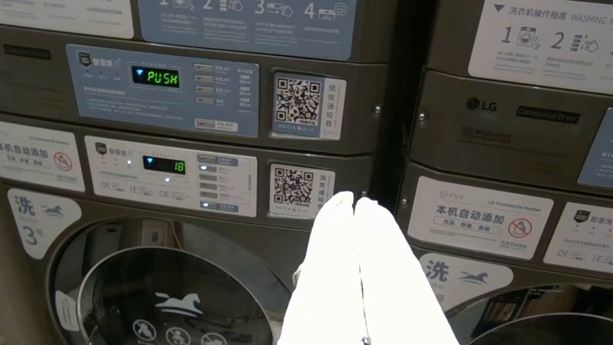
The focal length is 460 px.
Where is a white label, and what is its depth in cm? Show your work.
Pixel: (469, 218)
Opposite edges: (413, 207), (542, 230)
Apparent size = √((542 − 413)² + (230 − 207)²) = 131 px
Actual size ≈ 19.0 cm
Distance from the camera = focal length × actual size ÷ apparent size = 460 × 19.0 ÷ 131 = 66.7 cm
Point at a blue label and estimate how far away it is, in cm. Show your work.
Pixel: (288, 22)
Opposite edges: (141, 24), (354, 24)
Apparent size = 354 − 141 = 213 px
Actual size ≈ 28.1 cm
Distance from the camera = focal length × actual size ÷ apparent size = 460 × 28.1 ÷ 213 = 60.7 cm
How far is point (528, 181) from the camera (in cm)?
63.1
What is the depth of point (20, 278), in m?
0.954
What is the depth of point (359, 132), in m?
0.657
